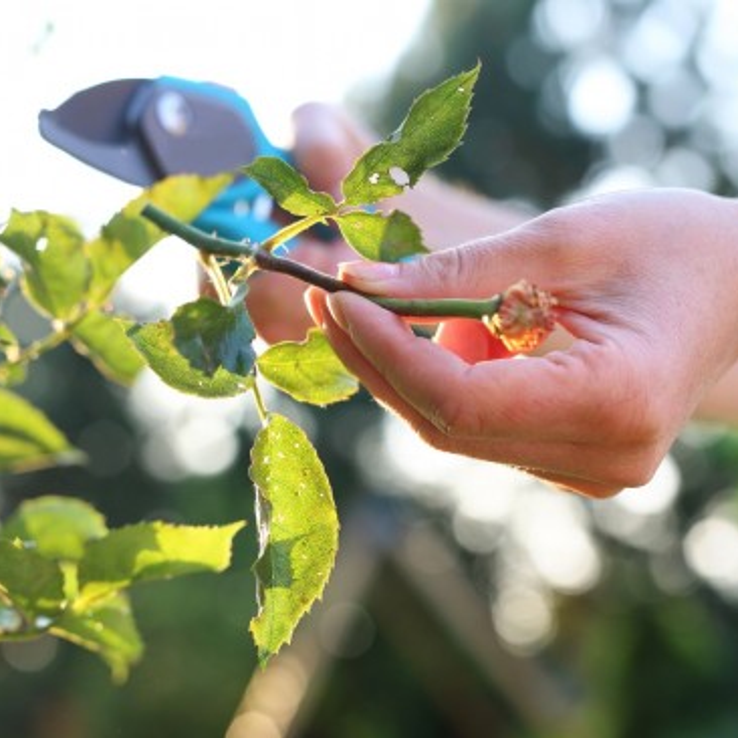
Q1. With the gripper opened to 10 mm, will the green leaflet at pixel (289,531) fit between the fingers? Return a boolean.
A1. false

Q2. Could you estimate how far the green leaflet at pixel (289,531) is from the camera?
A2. 642 mm

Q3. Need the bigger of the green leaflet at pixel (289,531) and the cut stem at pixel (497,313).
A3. the cut stem

